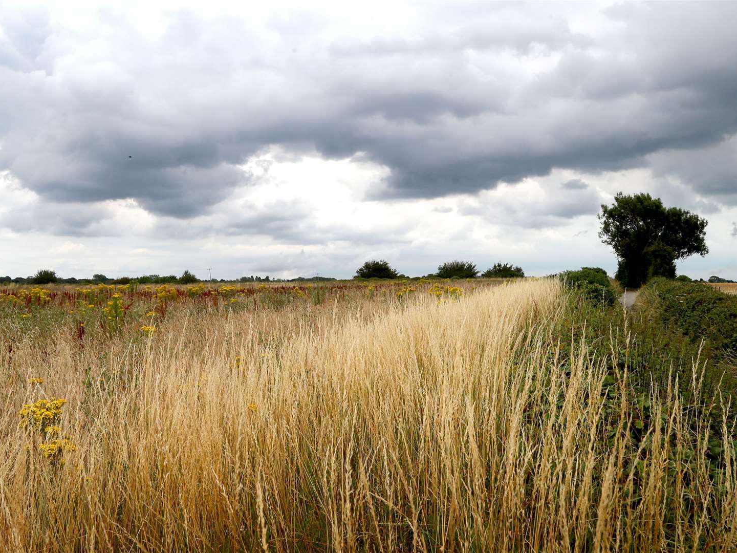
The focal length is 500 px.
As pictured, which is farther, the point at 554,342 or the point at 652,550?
the point at 554,342

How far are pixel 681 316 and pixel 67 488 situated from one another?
1309cm

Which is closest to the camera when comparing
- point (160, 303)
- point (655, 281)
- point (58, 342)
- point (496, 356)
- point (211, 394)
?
point (211, 394)

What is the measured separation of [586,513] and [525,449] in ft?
1.95

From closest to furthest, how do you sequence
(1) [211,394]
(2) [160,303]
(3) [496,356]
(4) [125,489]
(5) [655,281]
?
1. (4) [125,489]
2. (1) [211,394]
3. (3) [496,356]
4. (2) [160,303]
5. (5) [655,281]

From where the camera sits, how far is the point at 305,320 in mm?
8643

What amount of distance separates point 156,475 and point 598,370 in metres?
2.85

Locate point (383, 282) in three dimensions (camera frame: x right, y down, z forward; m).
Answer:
(0.70, 0.31, 22.72)

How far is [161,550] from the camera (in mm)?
2247

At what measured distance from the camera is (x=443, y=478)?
2.30 metres

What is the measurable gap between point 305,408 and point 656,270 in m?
41.7

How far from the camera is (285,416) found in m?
3.31

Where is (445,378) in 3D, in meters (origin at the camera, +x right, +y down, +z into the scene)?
(0.44, 0.58, 2.79)

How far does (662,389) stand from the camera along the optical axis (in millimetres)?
4600

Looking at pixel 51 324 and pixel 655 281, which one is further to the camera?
pixel 655 281

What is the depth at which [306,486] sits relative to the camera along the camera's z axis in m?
2.78

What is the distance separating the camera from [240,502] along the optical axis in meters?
2.58

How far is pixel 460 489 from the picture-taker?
222 cm

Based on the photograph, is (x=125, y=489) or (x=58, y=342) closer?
(x=125, y=489)

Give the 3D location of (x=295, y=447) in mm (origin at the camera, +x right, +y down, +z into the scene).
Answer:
(-428, 1002, 2921)

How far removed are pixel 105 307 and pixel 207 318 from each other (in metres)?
1.67

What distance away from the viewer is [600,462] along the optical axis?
3.05 meters

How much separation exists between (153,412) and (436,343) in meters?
2.11
